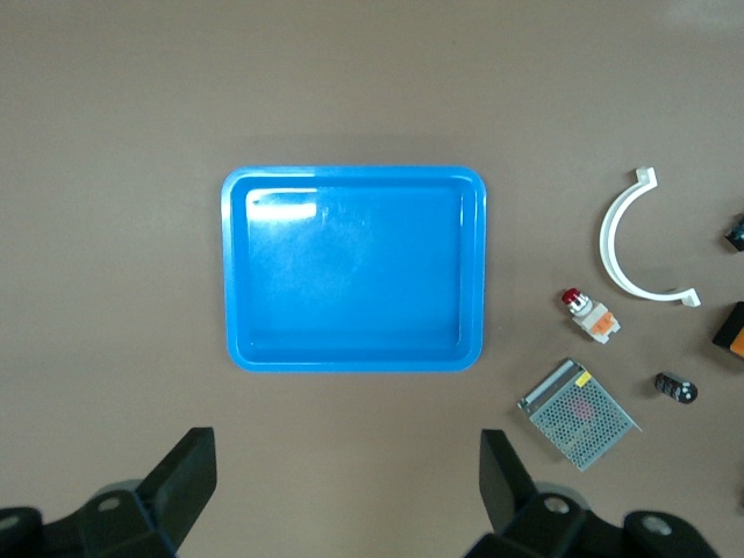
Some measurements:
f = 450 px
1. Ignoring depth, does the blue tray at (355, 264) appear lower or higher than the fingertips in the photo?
Higher.
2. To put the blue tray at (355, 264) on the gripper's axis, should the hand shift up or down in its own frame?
Up.
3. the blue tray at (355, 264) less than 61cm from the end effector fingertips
Yep.
